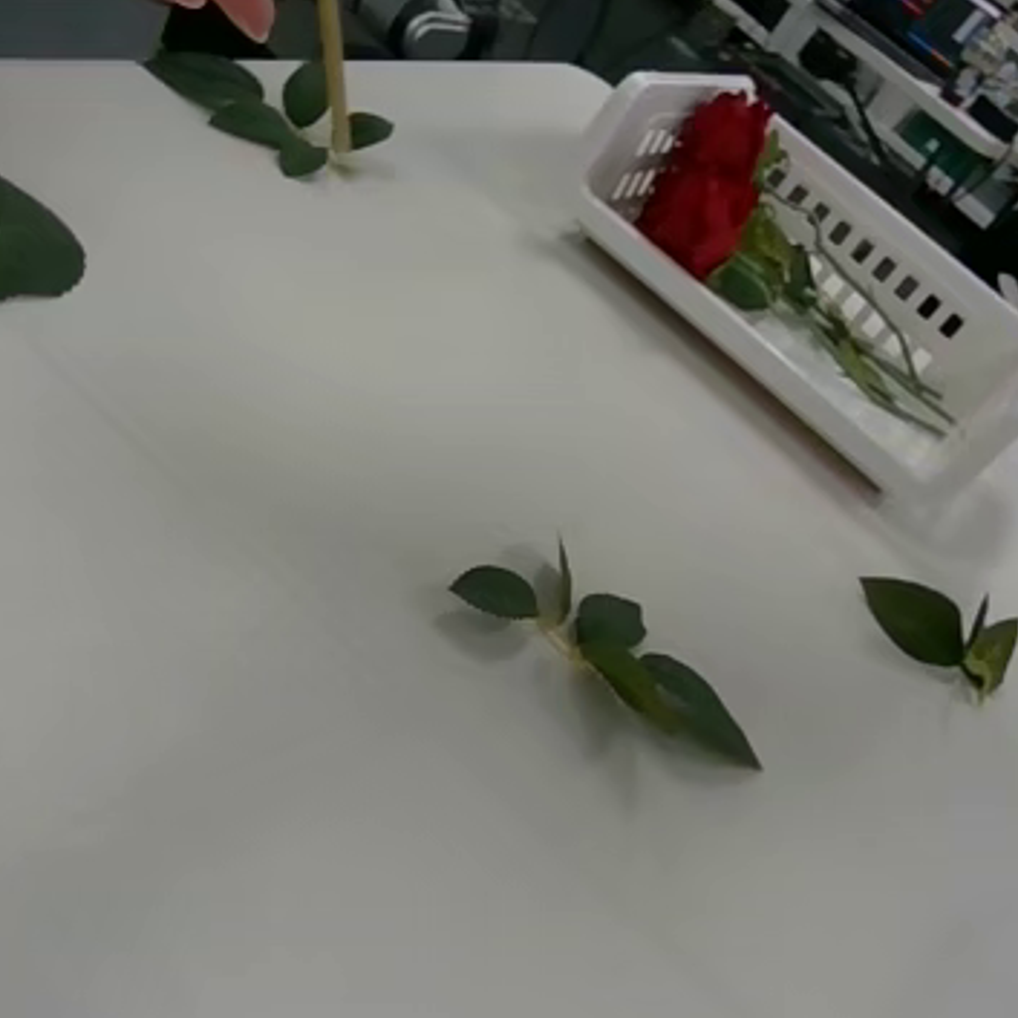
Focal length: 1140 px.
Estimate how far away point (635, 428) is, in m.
0.69
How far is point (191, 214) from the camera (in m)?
0.59
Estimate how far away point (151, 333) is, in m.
0.51
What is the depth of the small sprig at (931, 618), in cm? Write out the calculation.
True span ≈ 10.1 cm
Edges: (867, 579), (1008, 665)
Span in pixels = √((1008 - 867)² + (665 - 579)²) = 165 px
Depth = focal length × true span / span in pixels = 1140 × 10.1 / 165 = 69.8 cm
